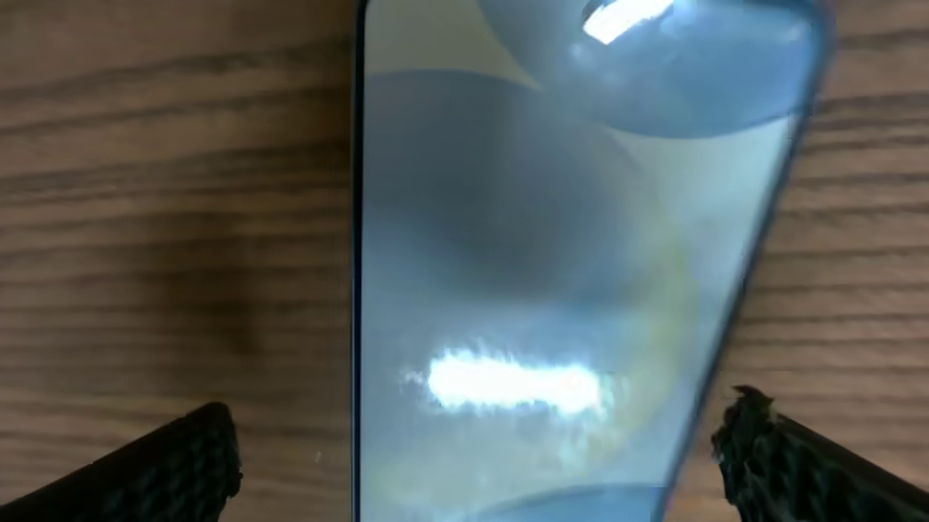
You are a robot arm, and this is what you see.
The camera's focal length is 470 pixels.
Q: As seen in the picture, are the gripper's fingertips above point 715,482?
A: yes
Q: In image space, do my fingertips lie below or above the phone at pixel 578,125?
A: below
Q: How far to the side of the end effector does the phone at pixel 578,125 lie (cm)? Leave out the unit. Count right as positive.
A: 2.2
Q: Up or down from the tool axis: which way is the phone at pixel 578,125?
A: up
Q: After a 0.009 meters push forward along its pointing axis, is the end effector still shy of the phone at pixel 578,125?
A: yes
